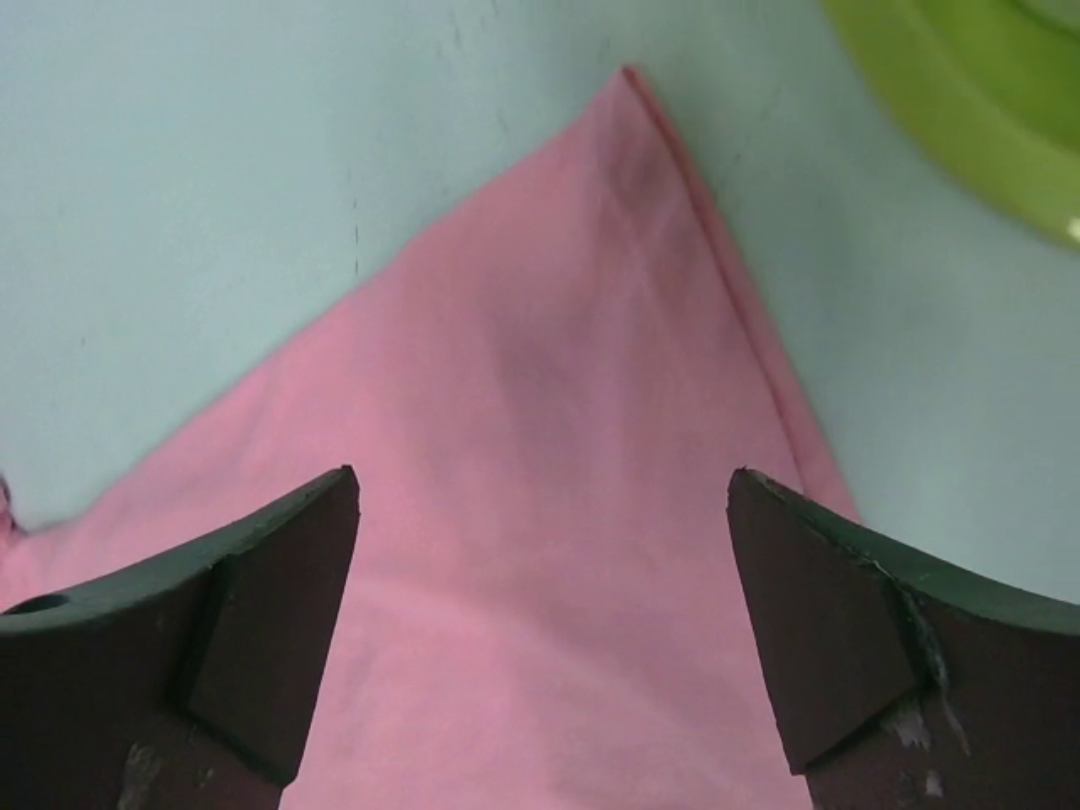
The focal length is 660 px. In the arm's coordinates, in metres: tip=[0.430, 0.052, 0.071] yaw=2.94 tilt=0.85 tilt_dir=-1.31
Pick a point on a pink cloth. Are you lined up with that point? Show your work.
Pink cloth: pixel (545, 392)
Spot straight below the gripper: (621, 444)
Error right in the image ≈ -0.024 m
Error up in the image ≈ 0.014 m
Image right, in the arm's axes = (cos(yaw), sin(yaw)) = (cos(2.94), sin(2.94)) = (-0.980, 0.200)
Image up, in the arm's axes = (-sin(yaw), cos(yaw)) = (-0.200, -0.980)
Move = error right · image right + error up · image up = -0.024 · (-0.980, 0.200) + 0.014 · (-0.200, -0.980) = (0.021, -0.019) m
Target = tip + move = (0.430, 0.052) + (0.021, -0.019) = (0.451, 0.033) m
Length of the move = √(0.021² + (-0.019)²) = 0.028 m
Lined up (within 0.02 m)? 0.028 ≥ 0.02, so no
